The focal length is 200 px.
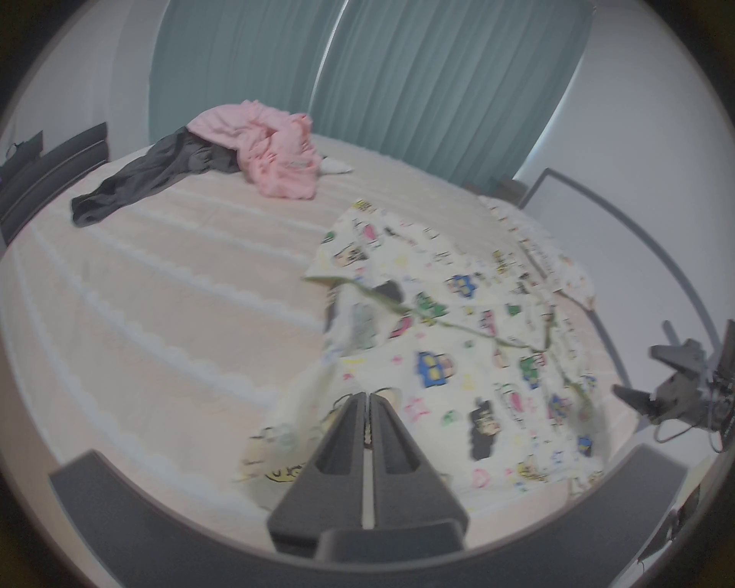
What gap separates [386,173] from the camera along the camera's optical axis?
67.1 cm

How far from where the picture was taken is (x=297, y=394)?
0.384ft

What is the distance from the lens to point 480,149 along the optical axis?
117.6 centimetres

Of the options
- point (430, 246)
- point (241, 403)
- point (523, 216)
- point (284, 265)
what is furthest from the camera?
point (523, 216)

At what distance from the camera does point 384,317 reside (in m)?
0.207

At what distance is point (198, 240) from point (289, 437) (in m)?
0.248

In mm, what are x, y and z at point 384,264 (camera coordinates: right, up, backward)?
(24, 41, -273)

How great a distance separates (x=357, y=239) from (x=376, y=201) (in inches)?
7.85

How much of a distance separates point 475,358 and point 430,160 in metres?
1.547

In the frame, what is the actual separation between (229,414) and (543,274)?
85.3 centimetres

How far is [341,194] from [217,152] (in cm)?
31.1

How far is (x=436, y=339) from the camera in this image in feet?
0.707

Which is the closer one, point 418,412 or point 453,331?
point 418,412

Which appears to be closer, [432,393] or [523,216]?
[432,393]

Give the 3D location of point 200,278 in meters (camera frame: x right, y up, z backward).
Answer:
(-0.173, 0.016, -0.169)

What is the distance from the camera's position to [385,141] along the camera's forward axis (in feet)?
3.865

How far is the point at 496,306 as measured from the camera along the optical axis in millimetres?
294

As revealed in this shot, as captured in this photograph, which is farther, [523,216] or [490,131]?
[490,131]

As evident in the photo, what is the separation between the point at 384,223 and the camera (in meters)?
0.339

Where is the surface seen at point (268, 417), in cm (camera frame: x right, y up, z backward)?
(-6.9, -8.7, -11.6)

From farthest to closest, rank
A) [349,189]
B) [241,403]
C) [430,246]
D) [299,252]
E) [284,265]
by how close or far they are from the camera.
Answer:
[349,189]
[430,246]
[299,252]
[284,265]
[241,403]

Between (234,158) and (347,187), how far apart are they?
280 millimetres

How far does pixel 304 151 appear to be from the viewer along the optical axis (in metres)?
0.381
